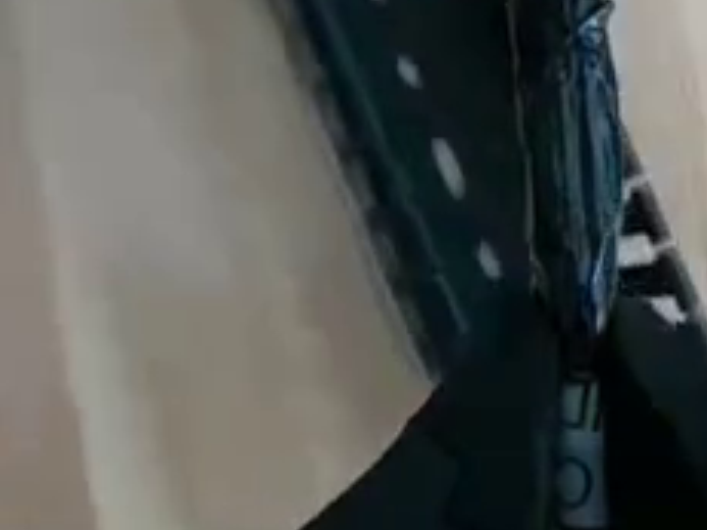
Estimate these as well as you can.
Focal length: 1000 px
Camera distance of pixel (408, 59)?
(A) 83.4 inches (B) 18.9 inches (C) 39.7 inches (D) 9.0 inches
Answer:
(D)
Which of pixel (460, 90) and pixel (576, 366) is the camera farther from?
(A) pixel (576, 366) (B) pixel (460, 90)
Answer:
(B)
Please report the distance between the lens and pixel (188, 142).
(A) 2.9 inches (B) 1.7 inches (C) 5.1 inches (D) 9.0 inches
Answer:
(D)
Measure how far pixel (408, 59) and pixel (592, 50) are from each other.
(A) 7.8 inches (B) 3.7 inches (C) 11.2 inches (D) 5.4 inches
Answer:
(D)
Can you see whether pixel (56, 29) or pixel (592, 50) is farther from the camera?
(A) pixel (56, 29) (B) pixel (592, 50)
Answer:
(A)
